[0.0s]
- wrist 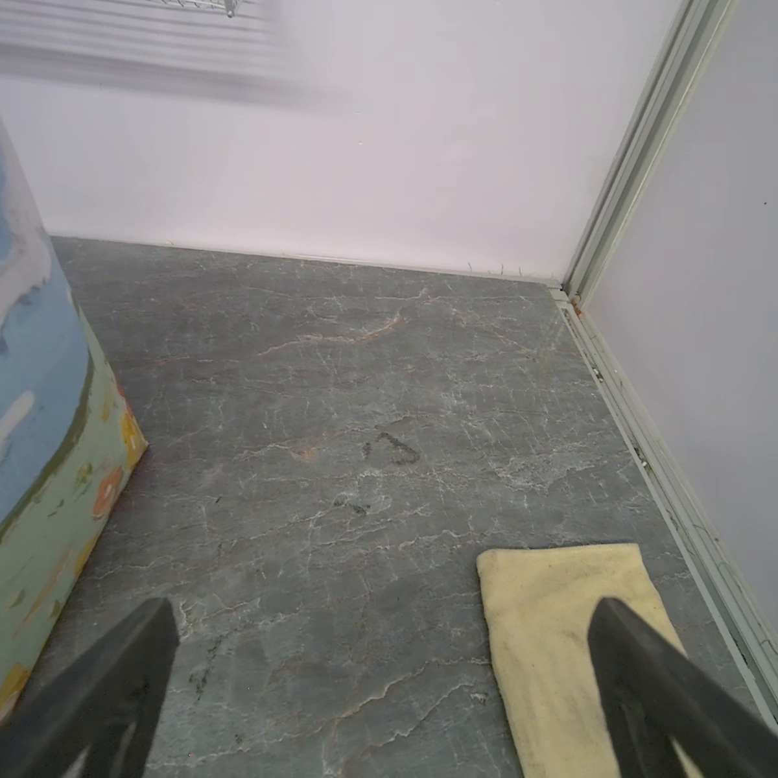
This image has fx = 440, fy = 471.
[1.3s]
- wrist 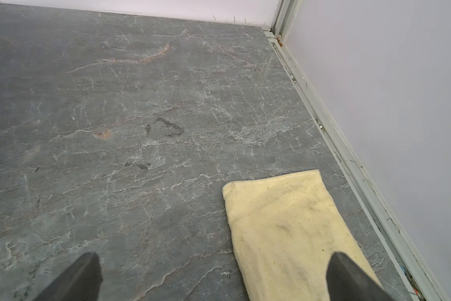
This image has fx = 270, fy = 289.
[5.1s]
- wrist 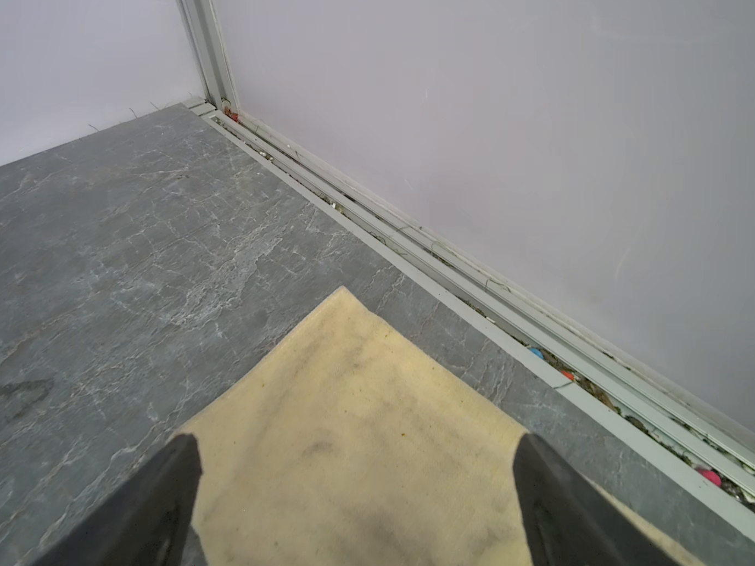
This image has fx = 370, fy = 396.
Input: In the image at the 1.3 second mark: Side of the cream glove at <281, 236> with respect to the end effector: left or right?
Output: right
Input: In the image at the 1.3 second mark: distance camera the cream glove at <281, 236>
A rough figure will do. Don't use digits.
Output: two hundred seventy-five millimetres
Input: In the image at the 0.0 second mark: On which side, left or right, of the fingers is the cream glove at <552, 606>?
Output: right
